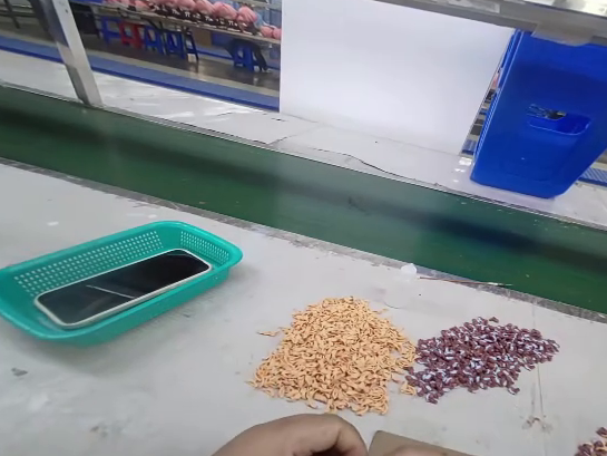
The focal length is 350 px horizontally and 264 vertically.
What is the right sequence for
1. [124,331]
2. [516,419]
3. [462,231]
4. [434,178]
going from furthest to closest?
[434,178] > [462,231] > [124,331] > [516,419]

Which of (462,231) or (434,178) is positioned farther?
(434,178)

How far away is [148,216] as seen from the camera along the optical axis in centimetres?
64.4

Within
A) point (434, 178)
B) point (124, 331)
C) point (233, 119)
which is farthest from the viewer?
point (233, 119)

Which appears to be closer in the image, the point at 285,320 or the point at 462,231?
the point at 285,320

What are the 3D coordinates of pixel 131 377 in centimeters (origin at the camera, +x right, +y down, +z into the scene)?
(-15.8, 19.1, 38.6)

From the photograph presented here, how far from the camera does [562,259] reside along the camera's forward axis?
1.937ft

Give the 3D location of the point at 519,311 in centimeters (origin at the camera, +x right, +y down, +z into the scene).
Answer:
(31.3, 16.2, 45.4)

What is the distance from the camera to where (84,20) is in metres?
5.255

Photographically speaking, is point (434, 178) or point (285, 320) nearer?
point (285, 320)

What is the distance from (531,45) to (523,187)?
43.0 centimetres

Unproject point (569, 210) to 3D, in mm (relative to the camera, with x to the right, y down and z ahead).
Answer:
(704, -66, 808)

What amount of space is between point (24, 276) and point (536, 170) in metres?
1.000

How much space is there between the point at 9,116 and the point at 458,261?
1.029m

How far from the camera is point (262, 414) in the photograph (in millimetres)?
339

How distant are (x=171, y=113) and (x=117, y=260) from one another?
0.852m

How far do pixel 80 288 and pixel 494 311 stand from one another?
1069 millimetres

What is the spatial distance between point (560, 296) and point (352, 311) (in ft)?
1.166

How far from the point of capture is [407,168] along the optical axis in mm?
964

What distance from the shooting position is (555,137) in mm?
757

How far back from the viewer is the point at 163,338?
43.1 centimetres

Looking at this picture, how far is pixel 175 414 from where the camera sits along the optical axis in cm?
34.6

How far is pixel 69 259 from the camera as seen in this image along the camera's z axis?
0.483 metres
